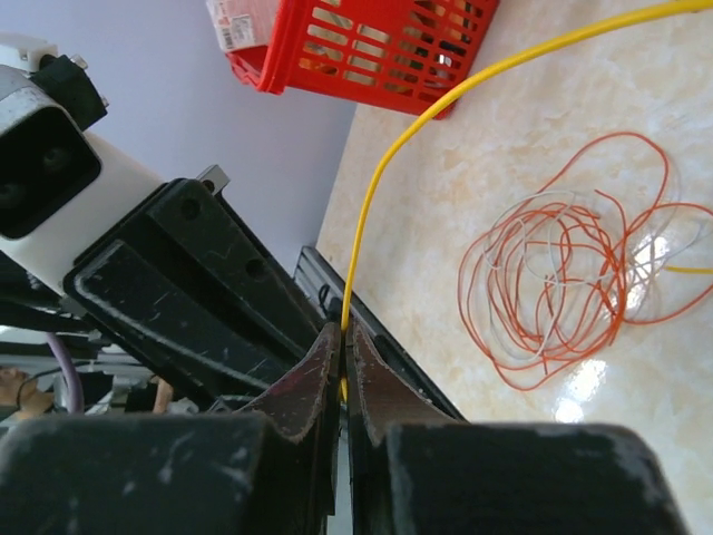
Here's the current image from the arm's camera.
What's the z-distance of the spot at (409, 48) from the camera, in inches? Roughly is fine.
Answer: Approx. 19 in
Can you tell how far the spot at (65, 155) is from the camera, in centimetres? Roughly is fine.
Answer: Approx. 15 cm
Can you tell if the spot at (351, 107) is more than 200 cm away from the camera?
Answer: No
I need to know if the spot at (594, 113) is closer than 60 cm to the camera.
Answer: Yes
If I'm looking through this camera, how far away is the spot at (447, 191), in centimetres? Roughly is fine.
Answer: Approx. 54 cm
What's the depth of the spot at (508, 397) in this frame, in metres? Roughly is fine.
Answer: Approx. 0.41 m
